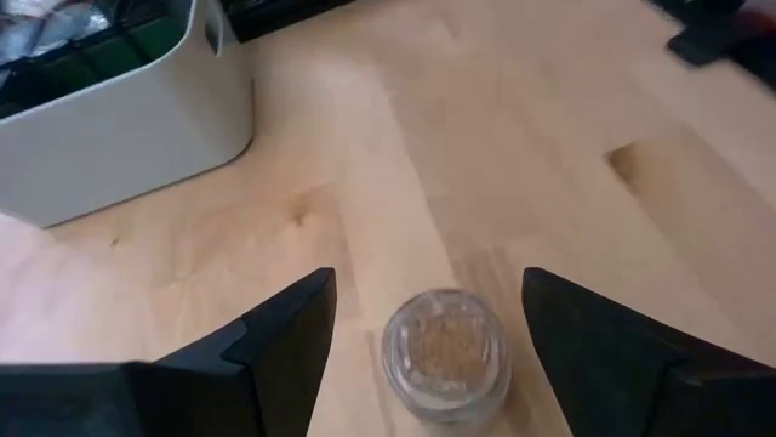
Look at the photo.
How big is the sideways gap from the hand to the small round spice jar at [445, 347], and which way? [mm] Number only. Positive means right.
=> 6
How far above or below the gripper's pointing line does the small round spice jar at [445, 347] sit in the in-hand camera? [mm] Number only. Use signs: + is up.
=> -18
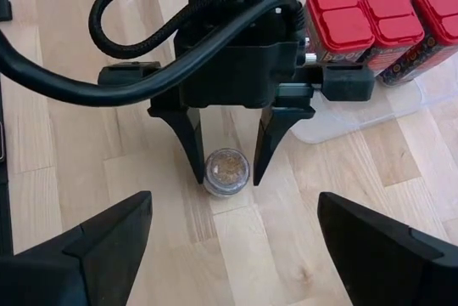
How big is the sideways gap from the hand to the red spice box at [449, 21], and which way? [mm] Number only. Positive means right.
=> 207
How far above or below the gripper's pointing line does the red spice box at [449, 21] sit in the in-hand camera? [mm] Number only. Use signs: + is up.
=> 80
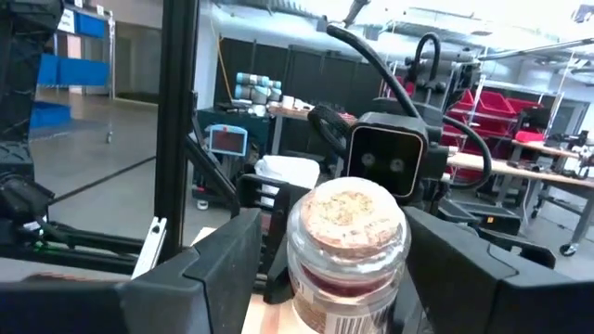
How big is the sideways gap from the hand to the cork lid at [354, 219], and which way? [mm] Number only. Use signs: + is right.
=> 7
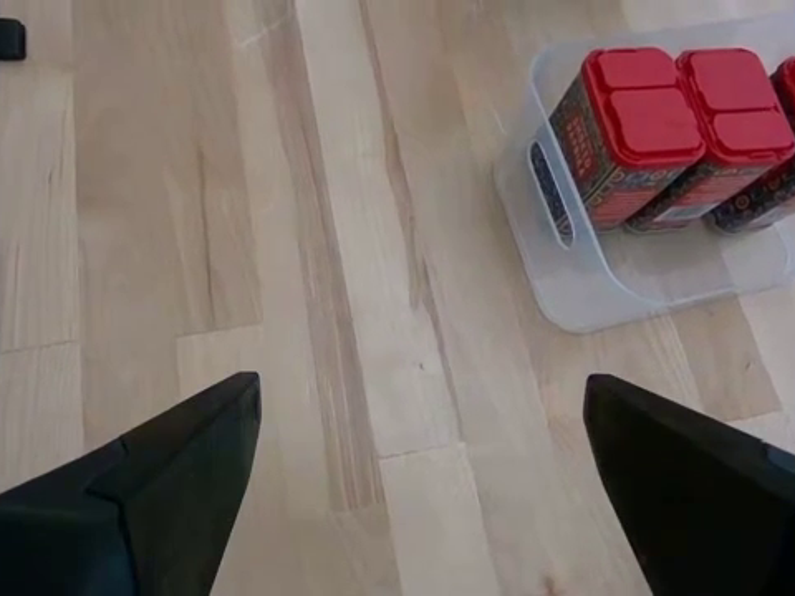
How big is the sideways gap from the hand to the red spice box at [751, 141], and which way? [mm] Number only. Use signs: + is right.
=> 167
